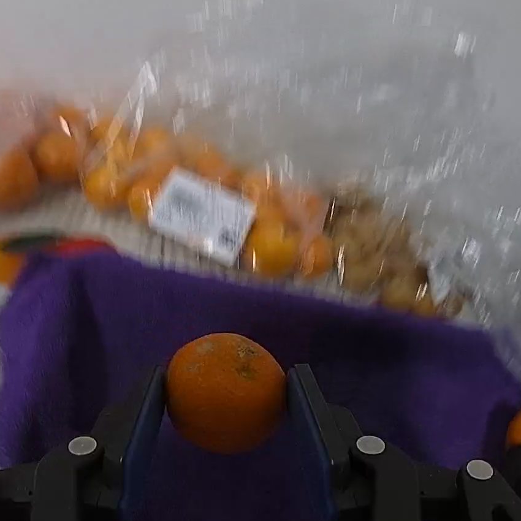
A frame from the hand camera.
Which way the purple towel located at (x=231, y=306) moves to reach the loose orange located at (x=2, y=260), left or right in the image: left.
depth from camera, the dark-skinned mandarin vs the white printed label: closer
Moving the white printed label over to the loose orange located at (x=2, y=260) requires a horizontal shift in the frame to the left.
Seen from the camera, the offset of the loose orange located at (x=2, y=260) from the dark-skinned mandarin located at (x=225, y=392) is 13.1 cm left, 4.3 cm up and 8.7 cm forward.
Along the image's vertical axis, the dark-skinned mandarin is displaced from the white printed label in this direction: down.
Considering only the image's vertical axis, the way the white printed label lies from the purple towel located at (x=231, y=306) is up.
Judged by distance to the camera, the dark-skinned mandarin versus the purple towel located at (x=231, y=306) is closer.
